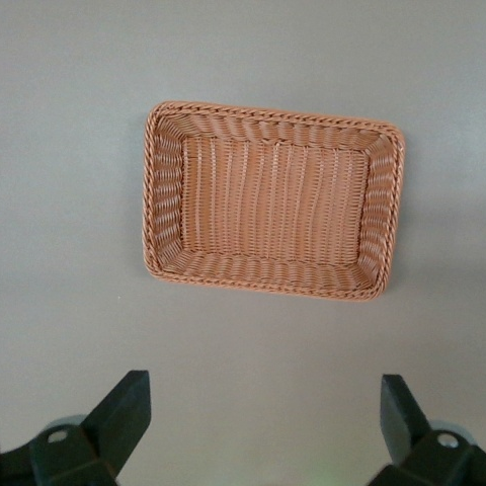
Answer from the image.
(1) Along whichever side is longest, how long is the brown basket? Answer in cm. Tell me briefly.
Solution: Around 34.7 cm, longest side.
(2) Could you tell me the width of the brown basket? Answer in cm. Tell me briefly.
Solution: Close to 24.2 cm.
